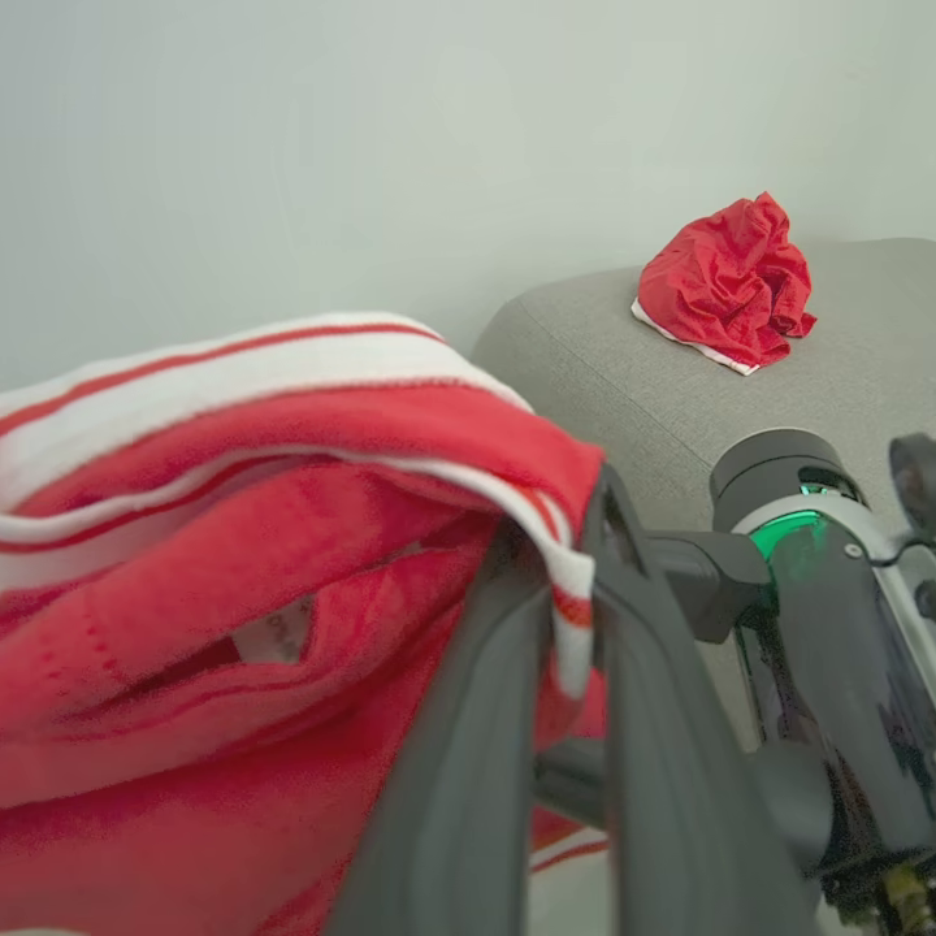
The garment at pixel (724, 281) is roughly fourteen centimetres across.
The camera sees the garment at pixel (724, 281) at a depth of fifty-six centimetres.
